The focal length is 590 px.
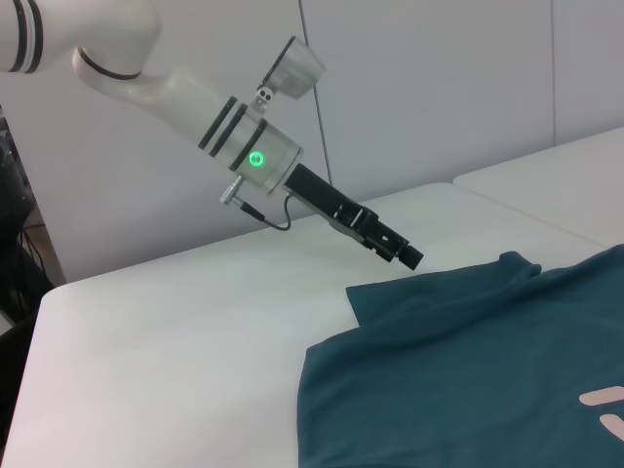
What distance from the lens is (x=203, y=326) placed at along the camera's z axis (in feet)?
1.987

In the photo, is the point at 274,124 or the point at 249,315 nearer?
the point at 249,315

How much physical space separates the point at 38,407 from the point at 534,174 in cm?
68.7

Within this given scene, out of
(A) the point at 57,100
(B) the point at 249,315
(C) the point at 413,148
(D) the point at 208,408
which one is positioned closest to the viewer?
(D) the point at 208,408

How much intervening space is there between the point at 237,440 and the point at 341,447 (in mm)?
81

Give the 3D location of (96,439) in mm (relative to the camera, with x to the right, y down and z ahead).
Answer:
(-172, 158, 463)

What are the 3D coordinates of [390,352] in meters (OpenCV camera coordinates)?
(0.061, 0.097, 0.493)

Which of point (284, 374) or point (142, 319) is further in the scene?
point (142, 319)

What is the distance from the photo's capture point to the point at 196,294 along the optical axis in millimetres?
676

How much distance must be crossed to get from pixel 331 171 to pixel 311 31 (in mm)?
195

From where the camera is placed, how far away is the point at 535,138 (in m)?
0.953

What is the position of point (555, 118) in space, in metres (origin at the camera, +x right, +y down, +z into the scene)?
(0.379, -0.188, 0.952)

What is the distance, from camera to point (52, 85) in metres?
0.727

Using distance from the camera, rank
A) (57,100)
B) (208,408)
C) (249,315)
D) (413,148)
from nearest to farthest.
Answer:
(208,408)
(249,315)
(57,100)
(413,148)

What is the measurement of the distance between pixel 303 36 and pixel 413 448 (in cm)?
57.5

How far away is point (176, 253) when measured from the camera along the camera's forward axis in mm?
812

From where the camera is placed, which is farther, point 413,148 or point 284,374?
point 413,148

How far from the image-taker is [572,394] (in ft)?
1.355

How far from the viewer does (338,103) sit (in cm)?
83.6

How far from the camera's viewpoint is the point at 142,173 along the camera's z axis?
793mm

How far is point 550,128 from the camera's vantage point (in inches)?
37.55

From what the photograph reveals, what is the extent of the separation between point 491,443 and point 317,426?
0.395 feet

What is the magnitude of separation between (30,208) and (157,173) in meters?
0.737
